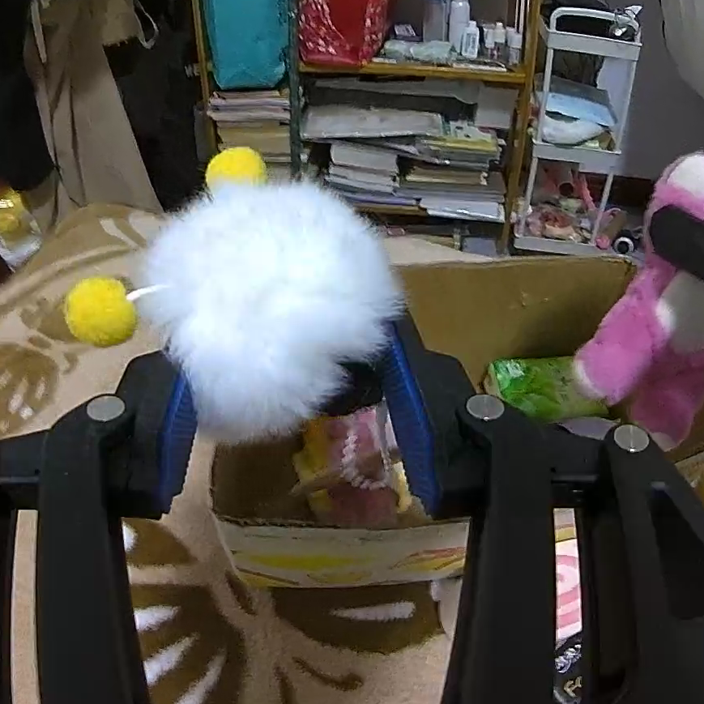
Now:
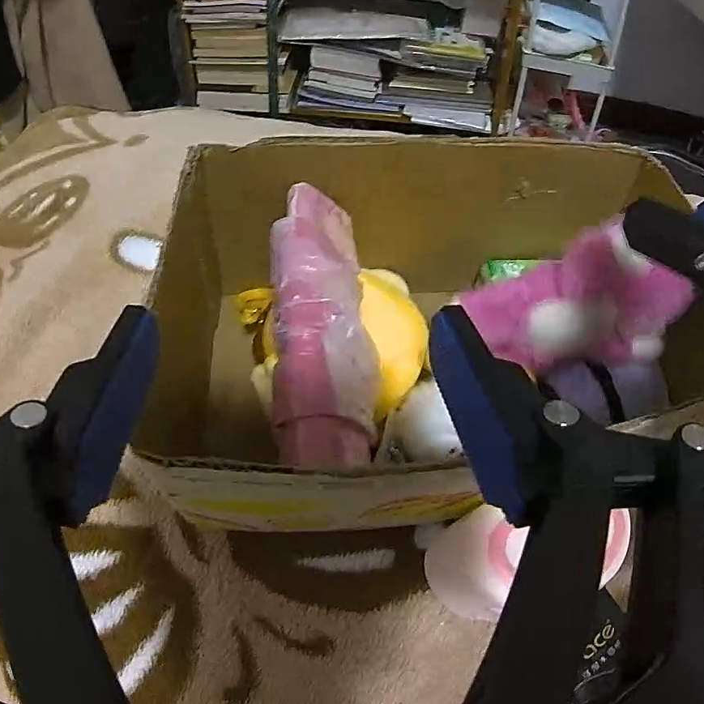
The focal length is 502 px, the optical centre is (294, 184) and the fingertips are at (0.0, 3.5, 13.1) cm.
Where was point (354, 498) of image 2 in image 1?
[383, 552]
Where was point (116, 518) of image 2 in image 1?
[174, 578]
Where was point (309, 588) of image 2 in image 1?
[342, 635]
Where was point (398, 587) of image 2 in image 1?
[417, 632]
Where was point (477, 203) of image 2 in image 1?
[482, 312]
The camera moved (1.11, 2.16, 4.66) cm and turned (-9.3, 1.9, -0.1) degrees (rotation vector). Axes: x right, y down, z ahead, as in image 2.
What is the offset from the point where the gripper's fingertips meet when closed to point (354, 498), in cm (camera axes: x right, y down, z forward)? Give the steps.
Same point in image 1: (383, 552)
Lens distortion: too large to triangulate
Depth ~ 13.5 cm
Right of the camera ~ 1.9 cm
Down from the camera ~ 9.9 cm
Offset = (right, down, depth) - fingertips = (1.9, 9.9, 13.5) - (0.0, 3.5, 13.1) = (1.9, 6.4, 0.4) cm
Is that point where the fingertips would close? no
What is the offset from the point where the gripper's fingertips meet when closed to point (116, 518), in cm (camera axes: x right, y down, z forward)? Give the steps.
Same point in image 1: (174, 578)
Lens distortion: too large to triangulate
Depth ~ 18.4 cm
Right of the camera ~ -8.3 cm
Down from the camera ~ 15.5 cm
Offset = (right, down, depth) - fingertips = (-8.3, 15.5, 18.4) - (0.0, 3.5, 13.1) = (-8.3, 12.0, 5.3) cm
Is that point where the fingertips would close? no
